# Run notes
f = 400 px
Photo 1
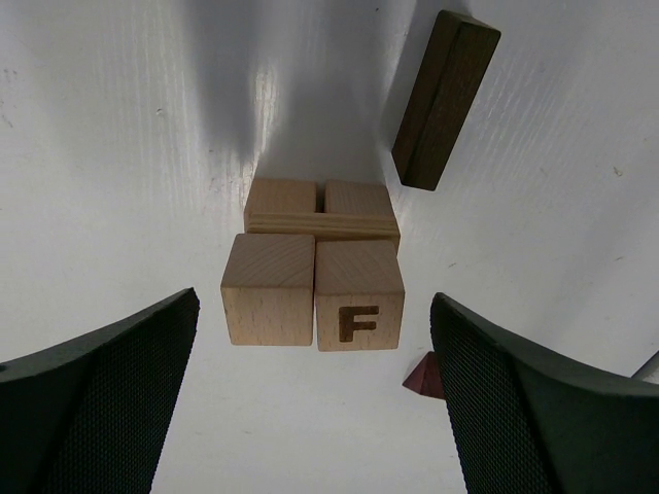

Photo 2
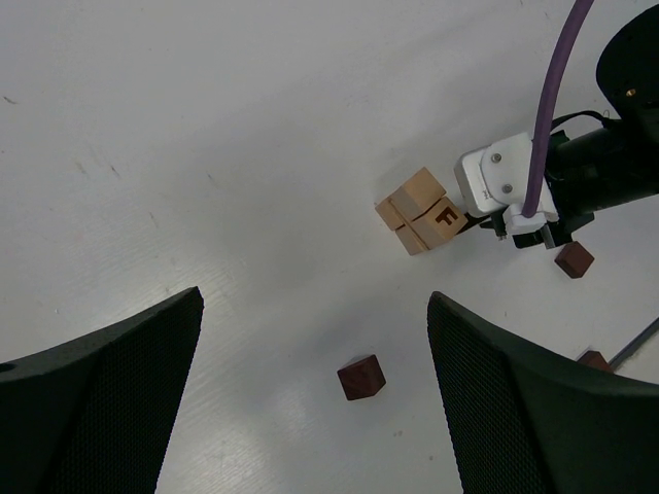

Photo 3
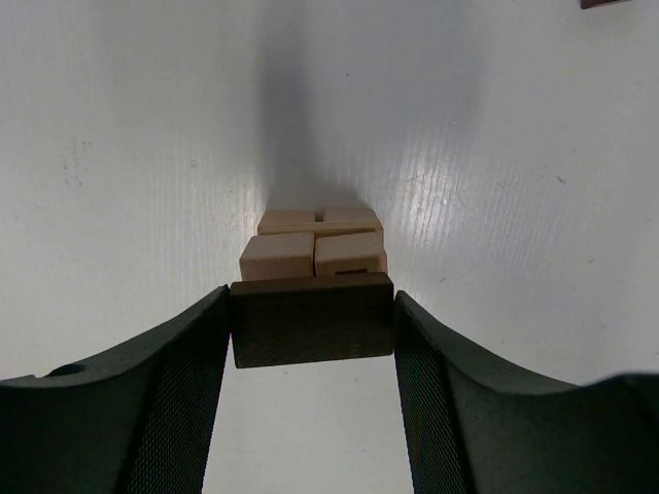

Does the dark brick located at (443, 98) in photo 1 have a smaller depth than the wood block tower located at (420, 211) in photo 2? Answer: Yes
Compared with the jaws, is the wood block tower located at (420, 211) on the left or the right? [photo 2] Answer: right
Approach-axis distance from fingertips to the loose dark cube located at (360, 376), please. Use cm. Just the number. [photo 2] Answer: 6.5
